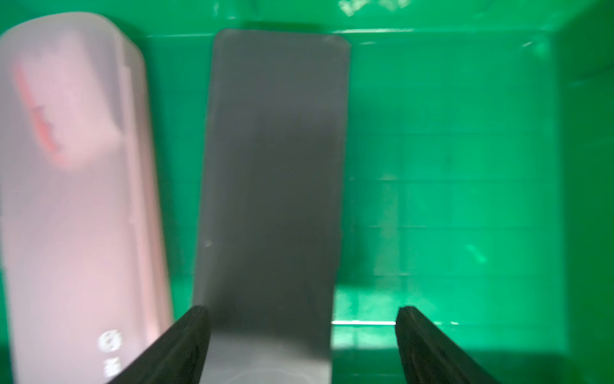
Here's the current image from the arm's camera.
distance camera point (51, 76)

11.9 cm

Camera-to-point (117, 308) range?

11.2 cm

Based on this photo, what's the distance between point (348, 74) and point (51, 76)?

16.3 cm

How far is point (281, 29) away from point (282, 111)?

5.5 cm

distance point (316, 28) and point (117, 308)

18.0 cm

distance from camera to point (348, 74)?

10.7 cm

